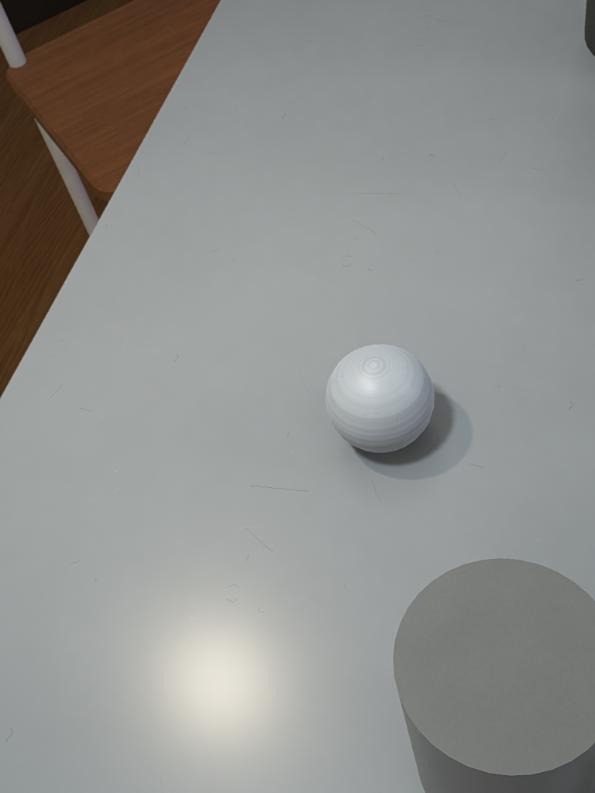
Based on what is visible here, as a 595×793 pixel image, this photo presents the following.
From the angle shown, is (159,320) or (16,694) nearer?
(16,694)

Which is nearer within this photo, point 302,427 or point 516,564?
point 516,564

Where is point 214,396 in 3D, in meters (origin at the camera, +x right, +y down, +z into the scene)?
(-0.036, 0.000, 0.424)

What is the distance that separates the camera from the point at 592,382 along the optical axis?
394 mm

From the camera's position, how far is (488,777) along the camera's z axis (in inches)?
9.32

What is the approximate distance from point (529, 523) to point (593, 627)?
0.11 m

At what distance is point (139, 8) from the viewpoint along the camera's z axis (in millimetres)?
1562

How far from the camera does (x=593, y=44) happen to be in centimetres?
51.7

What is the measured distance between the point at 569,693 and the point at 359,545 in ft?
0.44

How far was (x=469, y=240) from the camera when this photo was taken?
454 mm

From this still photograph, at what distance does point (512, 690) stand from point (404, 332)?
210mm

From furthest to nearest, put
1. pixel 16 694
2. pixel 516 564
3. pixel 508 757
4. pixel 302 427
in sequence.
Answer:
pixel 302 427, pixel 16 694, pixel 516 564, pixel 508 757

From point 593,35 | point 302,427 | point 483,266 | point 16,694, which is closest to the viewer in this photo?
point 16,694

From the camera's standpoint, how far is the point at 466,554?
1.174ft

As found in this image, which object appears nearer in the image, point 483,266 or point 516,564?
point 516,564

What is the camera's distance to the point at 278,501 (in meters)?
0.39

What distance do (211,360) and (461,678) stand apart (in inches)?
8.80

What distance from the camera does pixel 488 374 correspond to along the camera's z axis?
0.41m

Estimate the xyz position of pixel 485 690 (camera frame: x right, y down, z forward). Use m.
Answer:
(0.048, 0.075, 0.246)

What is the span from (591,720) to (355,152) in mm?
343

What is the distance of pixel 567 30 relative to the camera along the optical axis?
0.54 m

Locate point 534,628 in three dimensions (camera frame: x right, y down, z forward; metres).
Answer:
(0.062, 0.061, 0.253)
